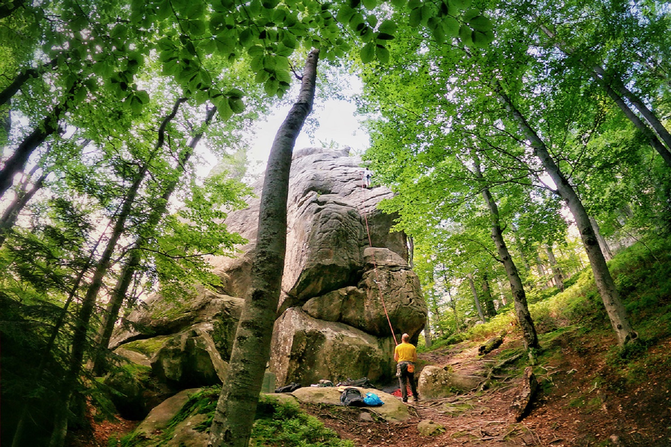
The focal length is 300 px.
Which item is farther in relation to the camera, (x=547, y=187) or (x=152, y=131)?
(x=152, y=131)

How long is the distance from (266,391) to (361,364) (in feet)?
15.2

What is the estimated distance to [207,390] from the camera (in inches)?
207

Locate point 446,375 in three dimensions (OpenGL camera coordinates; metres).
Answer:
(3.21, -4.40, -8.59)

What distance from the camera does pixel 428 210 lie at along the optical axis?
25.9 ft

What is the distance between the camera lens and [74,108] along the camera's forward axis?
436 cm

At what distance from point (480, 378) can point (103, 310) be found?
9.21 meters

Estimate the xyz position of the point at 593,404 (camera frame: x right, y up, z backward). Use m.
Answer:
(3.91, -2.74, -4.50)

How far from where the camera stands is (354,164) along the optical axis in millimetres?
19203

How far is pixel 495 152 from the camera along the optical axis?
795 cm

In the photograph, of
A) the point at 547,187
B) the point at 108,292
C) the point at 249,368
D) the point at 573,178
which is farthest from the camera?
the point at 573,178

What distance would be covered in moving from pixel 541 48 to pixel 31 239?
33.5ft

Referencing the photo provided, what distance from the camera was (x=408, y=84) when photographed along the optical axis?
6.73 m

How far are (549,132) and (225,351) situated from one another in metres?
11.1

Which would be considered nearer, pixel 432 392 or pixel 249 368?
pixel 249 368

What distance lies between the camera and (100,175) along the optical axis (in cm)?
538

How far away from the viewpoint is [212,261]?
14797mm

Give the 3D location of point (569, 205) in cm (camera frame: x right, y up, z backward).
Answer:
(496, 37, -627)

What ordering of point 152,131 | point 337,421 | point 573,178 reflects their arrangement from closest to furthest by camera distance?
point 337,421
point 152,131
point 573,178

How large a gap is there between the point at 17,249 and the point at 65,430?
7.87 feet

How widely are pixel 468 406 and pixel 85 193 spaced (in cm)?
885

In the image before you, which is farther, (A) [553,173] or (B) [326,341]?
(B) [326,341]

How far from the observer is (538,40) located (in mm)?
8203
